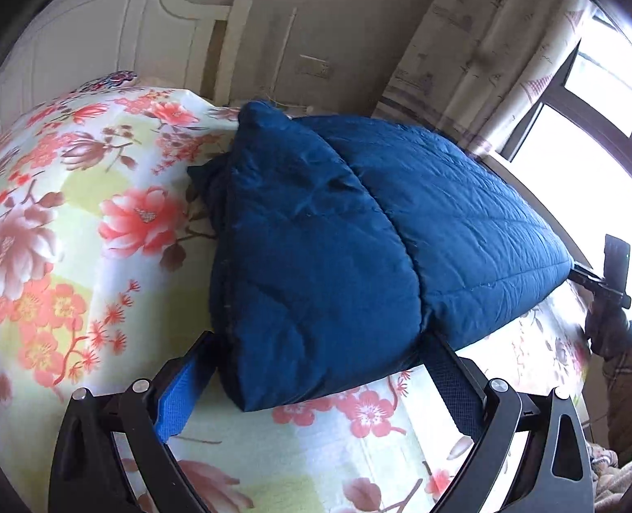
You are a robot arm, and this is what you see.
| pixel (x=175, y=309) range from camera | 127 mm |
| lens-to-pixel (x=169, y=105) distance | 273 mm |
| further back: pixel (x=428, y=124) or pixel (x=252, y=291) | pixel (x=428, y=124) |
| camera depth of pixel (x=352, y=212) | 124 mm |
